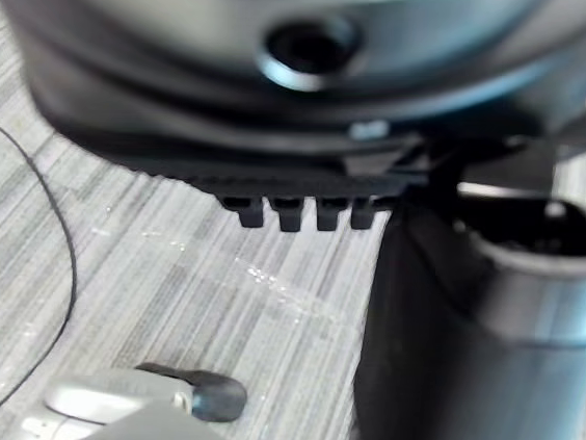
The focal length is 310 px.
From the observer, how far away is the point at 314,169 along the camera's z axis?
62mm

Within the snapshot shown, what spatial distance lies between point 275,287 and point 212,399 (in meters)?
0.207

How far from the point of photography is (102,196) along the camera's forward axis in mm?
578

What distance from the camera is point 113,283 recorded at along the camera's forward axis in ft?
1.766

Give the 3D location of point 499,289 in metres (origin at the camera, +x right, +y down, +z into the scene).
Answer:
(0.031, 0.011, 0.043)

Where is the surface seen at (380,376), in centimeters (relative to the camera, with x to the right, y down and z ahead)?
(1.9, 3.4, 6.3)

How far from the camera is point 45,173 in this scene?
0.576 metres

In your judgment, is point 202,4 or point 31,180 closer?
point 202,4

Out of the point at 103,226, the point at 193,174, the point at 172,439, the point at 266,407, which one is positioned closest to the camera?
the point at 193,174

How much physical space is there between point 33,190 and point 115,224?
14.5cm

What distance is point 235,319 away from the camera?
0.546 meters

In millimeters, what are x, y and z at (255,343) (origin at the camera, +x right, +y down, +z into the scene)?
(-67, 224, 539)

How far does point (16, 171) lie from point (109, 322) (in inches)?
12.24

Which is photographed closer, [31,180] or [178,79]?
[178,79]

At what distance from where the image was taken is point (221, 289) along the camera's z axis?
1.829 ft

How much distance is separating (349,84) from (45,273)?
2.112 ft

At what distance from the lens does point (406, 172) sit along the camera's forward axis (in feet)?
0.195

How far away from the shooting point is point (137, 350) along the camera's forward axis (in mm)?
513

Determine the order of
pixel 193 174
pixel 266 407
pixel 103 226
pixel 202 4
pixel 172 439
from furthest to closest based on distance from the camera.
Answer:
1. pixel 103 226
2. pixel 266 407
3. pixel 172 439
4. pixel 193 174
5. pixel 202 4

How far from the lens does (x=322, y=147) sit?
0.056m

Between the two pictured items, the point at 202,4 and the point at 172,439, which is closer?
the point at 202,4

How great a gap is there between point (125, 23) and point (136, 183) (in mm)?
603

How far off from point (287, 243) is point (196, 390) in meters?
0.288
